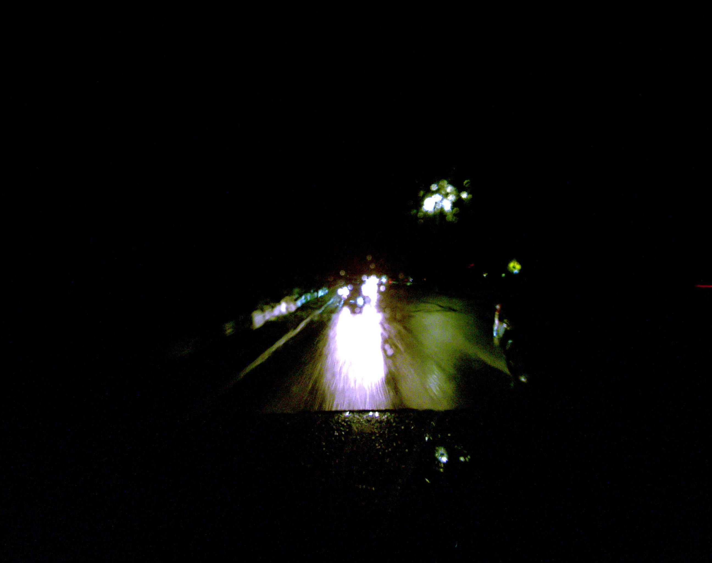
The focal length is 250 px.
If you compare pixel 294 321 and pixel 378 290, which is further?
pixel 378 290

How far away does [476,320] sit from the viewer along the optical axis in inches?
365

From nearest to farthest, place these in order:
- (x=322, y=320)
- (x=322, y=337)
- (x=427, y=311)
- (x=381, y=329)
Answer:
1. (x=322, y=337)
2. (x=381, y=329)
3. (x=322, y=320)
4. (x=427, y=311)

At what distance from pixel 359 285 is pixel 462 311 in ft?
22.7

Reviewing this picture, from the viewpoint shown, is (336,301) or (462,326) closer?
(462,326)

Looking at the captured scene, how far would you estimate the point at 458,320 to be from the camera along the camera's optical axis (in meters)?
9.56

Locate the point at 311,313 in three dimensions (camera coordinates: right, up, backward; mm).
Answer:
(-2076, -1329, -11377)

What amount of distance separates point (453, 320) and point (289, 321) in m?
6.08

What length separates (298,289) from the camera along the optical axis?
12.6 m

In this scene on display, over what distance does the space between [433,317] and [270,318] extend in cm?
633

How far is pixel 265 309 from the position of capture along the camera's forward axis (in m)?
7.83

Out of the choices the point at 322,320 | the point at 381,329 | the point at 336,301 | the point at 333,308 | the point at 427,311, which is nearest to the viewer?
the point at 381,329

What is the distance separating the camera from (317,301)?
15036 millimetres

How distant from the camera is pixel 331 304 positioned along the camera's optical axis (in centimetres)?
1726

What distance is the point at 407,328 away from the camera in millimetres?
8281

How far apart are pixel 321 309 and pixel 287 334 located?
6.00 meters

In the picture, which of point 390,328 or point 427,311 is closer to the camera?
point 390,328

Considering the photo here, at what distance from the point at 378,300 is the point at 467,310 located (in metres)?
7.44

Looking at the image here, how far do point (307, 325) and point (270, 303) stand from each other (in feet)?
5.26

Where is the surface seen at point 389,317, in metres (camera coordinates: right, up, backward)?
(1.37, -1.42, -10.76)

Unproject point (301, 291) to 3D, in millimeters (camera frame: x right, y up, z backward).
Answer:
(-2932, -372, -13031)

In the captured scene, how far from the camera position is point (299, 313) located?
10843mm

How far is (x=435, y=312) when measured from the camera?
11841mm
